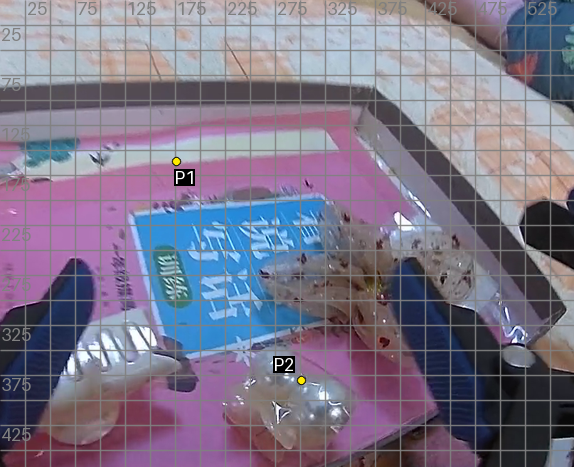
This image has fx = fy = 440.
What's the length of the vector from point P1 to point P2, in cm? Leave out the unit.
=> 16.1
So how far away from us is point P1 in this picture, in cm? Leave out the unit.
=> 25.9
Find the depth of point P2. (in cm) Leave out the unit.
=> 15.5
